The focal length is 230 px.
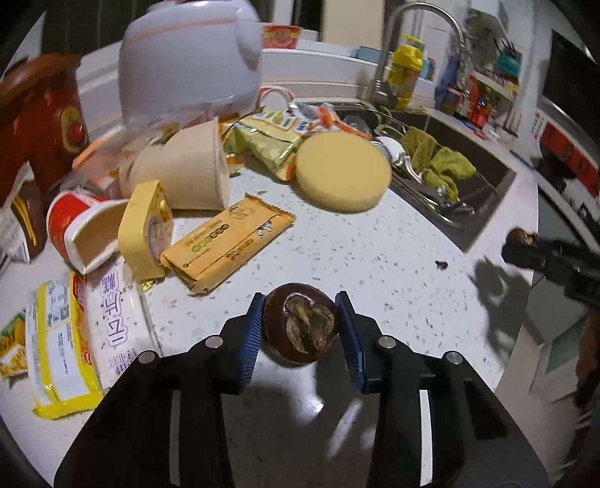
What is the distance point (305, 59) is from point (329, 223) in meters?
0.481

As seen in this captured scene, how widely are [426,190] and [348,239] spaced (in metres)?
0.143

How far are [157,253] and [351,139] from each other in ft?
0.636

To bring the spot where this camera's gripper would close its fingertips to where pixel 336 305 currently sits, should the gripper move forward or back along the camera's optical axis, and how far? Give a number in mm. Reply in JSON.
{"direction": "back", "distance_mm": 20}

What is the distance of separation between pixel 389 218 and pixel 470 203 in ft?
0.499

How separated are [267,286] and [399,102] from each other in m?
0.686

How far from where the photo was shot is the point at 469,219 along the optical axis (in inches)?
8.47

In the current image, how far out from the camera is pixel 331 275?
0.487ft

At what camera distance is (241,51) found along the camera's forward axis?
0.612ft

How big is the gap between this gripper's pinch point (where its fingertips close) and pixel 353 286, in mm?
37

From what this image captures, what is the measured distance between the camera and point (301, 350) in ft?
0.306

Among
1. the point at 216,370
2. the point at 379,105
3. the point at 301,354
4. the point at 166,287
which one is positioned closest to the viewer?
the point at 216,370

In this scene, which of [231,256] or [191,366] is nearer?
[191,366]

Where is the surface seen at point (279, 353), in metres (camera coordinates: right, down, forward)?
(-0.010, 0.049, 0.095)

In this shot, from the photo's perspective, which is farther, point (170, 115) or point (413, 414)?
point (170, 115)

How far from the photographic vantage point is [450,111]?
2.531ft

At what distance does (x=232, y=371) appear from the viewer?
6.4 centimetres

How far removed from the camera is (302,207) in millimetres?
192

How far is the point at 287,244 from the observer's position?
0.163 meters

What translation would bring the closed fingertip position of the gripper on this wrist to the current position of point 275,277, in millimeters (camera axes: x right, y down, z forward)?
(-16, -14, 13)

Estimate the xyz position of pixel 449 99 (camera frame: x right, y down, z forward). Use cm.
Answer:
(67.5, -66.1, 73.3)

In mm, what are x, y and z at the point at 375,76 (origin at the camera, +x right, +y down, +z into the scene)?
(189, -427, 449)

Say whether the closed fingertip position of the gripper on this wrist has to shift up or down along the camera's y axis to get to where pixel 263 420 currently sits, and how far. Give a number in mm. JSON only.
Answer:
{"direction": "down", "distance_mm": 50}

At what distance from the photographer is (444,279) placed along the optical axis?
6.11 inches

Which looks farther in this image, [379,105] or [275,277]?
[379,105]

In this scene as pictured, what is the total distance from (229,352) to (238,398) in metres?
0.043

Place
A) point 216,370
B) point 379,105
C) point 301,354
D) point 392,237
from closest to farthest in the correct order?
point 216,370
point 301,354
point 392,237
point 379,105
